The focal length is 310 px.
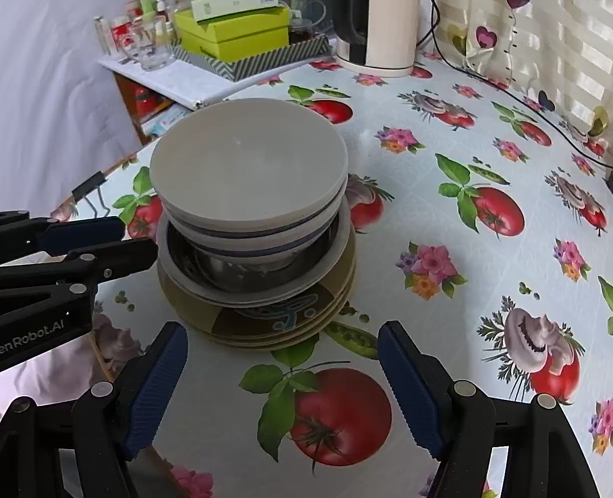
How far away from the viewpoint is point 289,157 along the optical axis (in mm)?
163

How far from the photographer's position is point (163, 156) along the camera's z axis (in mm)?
154

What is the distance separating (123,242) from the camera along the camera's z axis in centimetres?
13.6

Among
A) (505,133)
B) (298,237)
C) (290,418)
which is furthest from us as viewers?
(505,133)

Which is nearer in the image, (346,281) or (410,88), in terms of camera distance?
(346,281)

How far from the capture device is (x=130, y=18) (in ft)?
2.10

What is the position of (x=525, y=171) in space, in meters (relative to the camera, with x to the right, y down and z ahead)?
(0.282, -0.096, 0.315)

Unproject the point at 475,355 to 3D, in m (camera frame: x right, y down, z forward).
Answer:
(0.127, 0.079, 0.197)

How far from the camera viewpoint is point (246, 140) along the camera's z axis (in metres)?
0.17

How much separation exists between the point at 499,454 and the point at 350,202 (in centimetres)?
24.9

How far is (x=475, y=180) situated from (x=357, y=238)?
167mm

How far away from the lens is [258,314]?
18.7 centimetres

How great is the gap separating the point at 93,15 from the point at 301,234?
108.1 cm

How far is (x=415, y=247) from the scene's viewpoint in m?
0.25

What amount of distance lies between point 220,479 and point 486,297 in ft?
0.78

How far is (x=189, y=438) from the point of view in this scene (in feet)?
0.55

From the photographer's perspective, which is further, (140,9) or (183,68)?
(140,9)

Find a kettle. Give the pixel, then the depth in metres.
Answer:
(377, 27), 0.384 metres
